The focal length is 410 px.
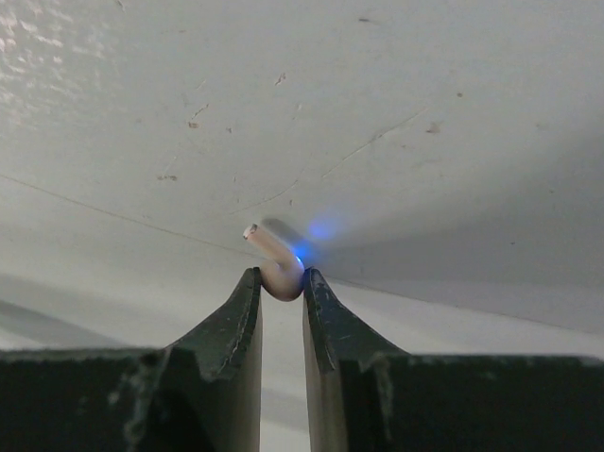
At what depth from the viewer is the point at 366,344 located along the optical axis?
0.079 meters

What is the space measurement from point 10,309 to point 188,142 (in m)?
0.246

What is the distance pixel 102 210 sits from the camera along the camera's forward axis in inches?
6.17

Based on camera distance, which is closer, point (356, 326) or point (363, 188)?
point (356, 326)

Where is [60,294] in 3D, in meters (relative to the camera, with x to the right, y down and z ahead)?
(-0.141, 0.040, 0.231)

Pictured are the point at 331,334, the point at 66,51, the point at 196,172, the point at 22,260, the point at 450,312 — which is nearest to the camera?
the point at 331,334

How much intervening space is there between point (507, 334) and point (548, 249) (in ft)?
0.161

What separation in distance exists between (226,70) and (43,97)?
63mm

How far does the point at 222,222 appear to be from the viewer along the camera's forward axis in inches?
5.66

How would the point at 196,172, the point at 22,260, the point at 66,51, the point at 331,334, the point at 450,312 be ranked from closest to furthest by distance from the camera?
the point at 331,334
the point at 66,51
the point at 196,172
the point at 450,312
the point at 22,260

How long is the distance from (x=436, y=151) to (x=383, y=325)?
0.292ft

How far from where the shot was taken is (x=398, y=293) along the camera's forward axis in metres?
0.150

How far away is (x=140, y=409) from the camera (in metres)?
0.032

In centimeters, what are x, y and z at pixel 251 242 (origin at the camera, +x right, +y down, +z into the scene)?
(-1.8, 0.6, 14.2)

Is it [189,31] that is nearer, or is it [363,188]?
[189,31]

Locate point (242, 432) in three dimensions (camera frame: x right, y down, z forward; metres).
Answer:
(-0.010, 0.036, 0.069)

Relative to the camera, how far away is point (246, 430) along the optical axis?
2.98 inches

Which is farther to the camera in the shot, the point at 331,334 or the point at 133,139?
the point at 133,139

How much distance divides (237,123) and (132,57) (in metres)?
0.031

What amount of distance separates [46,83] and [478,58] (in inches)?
4.54

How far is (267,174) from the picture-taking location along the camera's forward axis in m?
0.121

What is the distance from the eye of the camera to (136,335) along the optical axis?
9.78 inches

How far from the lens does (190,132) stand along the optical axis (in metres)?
0.116
